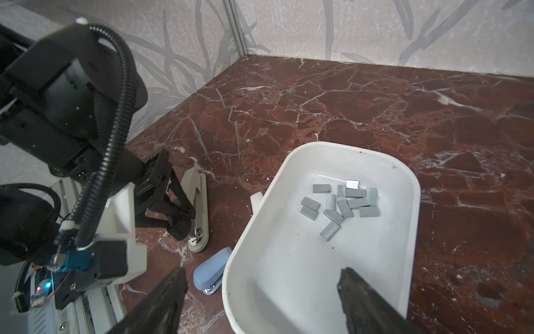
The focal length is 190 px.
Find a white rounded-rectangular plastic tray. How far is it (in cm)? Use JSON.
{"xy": [282, 270], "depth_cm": 25.4}
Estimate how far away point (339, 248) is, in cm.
25.1
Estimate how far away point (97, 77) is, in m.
0.148
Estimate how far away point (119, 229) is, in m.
0.194
